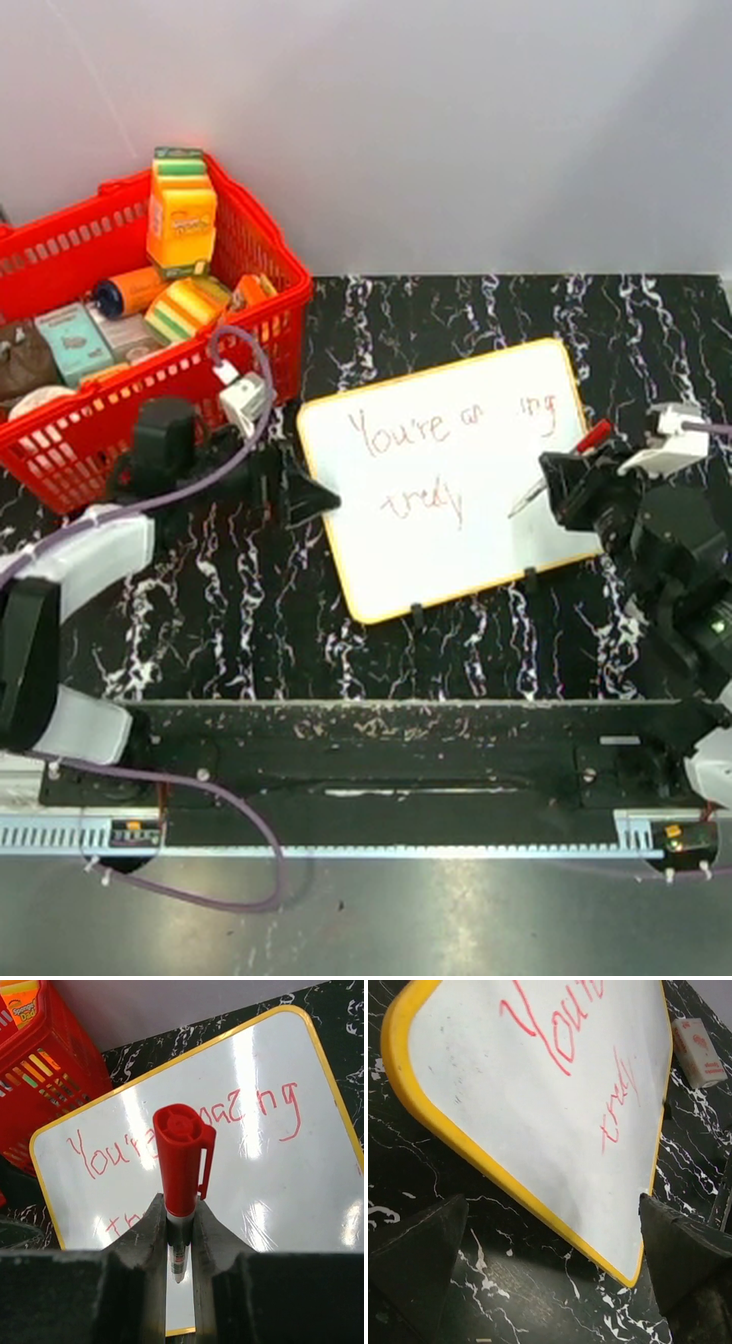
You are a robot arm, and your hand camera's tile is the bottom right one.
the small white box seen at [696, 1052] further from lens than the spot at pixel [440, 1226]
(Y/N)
Y
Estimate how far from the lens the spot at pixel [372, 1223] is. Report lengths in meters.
It's about 0.216 meters away.
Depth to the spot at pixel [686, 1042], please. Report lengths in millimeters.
About 457 millimeters.
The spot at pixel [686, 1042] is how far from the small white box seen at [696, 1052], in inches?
Somewhere around 0.9 inches.
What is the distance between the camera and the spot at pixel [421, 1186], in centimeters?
Somewhere near 24.0 centimeters.
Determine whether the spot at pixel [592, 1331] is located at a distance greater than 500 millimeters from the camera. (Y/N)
N
